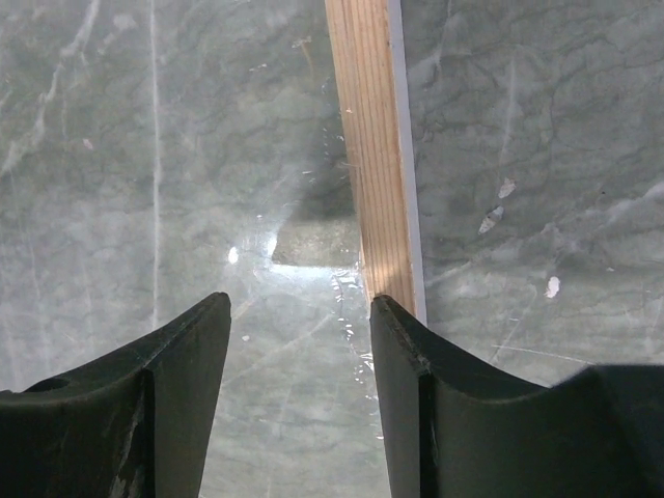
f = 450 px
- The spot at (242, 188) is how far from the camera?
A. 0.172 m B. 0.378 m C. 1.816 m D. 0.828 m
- A. 0.172 m
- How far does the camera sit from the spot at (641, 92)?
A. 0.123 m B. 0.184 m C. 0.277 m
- A. 0.123 m
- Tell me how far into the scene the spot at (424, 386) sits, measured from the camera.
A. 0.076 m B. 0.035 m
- A. 0.076 m
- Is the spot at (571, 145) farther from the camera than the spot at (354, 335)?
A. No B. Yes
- A. No
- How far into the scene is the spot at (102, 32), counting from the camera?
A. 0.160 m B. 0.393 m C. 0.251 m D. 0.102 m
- A. 0.160 m
